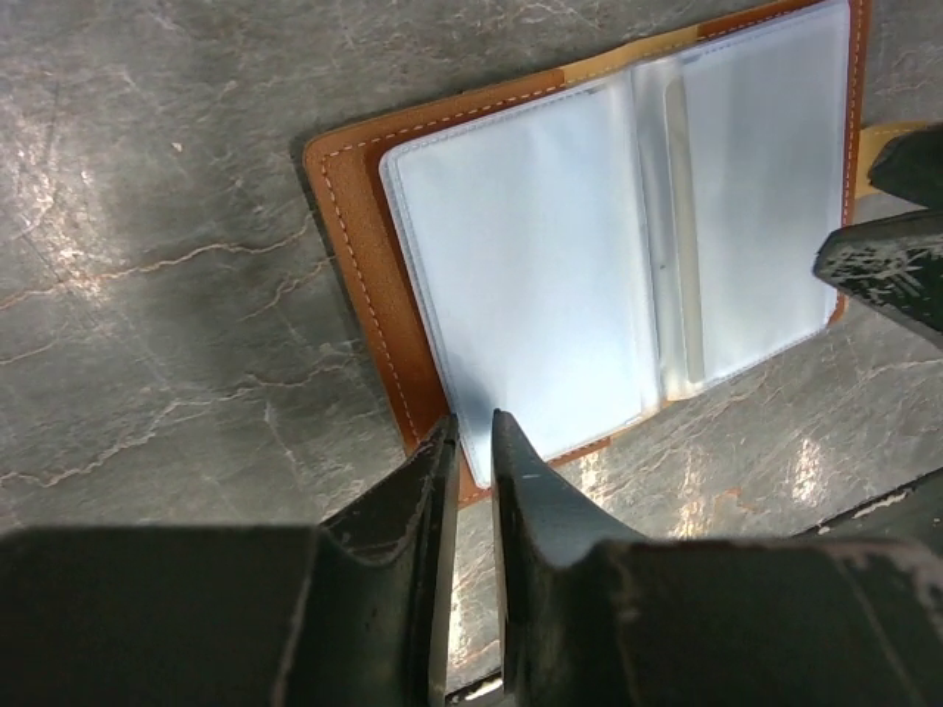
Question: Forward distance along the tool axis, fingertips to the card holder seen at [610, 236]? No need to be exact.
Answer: The card holder seen at [610, 236]: 4 centimeters.

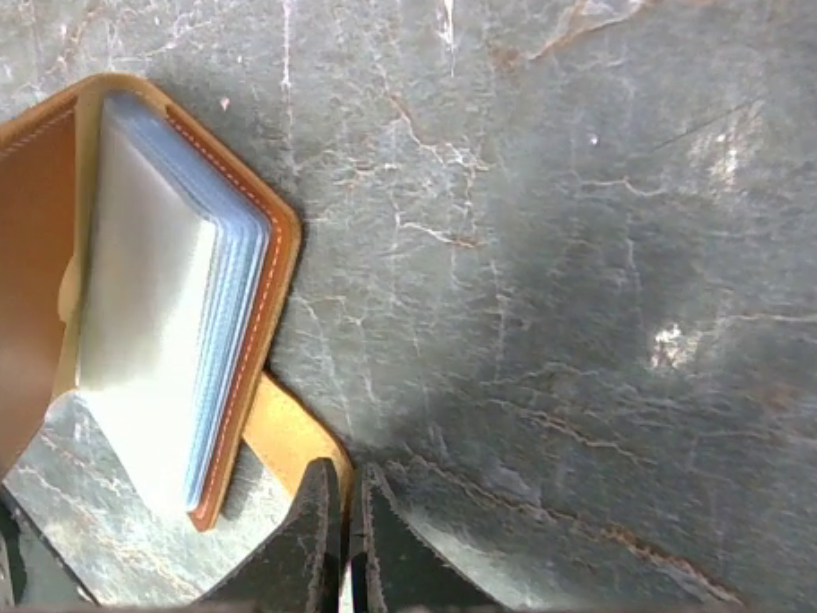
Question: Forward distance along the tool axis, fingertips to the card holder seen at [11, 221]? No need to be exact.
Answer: The card holder seen at [11, 221]: 6 centimeters.

